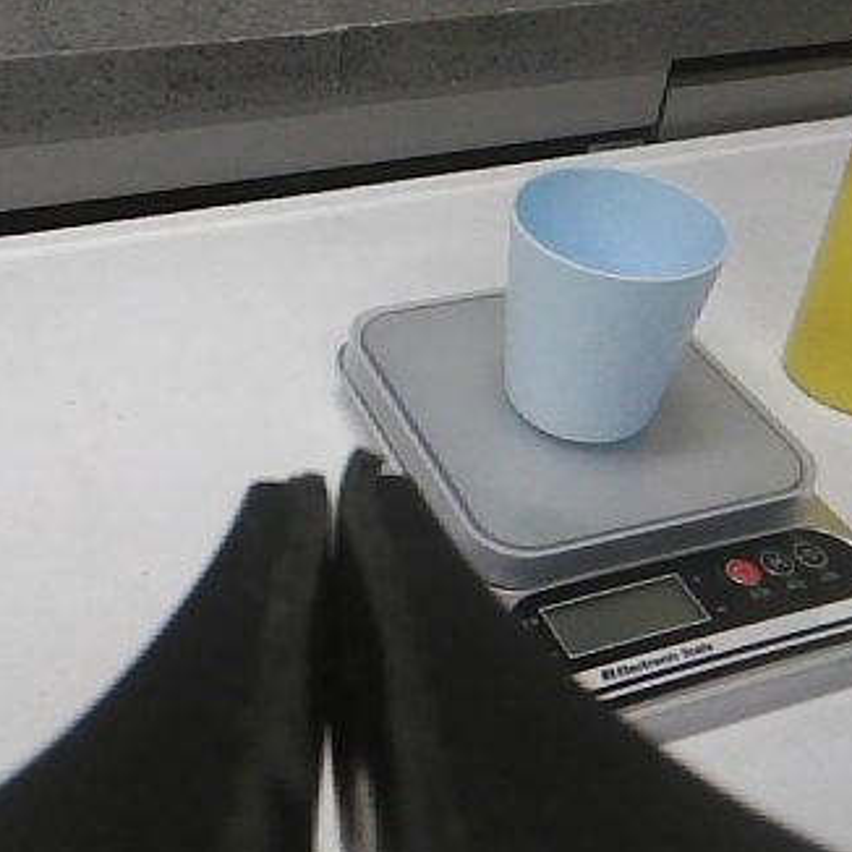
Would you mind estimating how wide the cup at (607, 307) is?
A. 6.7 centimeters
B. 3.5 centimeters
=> A
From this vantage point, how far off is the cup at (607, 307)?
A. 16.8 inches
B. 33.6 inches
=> A
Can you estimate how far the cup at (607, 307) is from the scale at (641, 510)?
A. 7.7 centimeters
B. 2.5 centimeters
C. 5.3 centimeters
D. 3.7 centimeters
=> A
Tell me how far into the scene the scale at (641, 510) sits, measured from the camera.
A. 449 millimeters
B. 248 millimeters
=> A
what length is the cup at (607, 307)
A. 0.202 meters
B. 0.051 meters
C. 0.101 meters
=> C
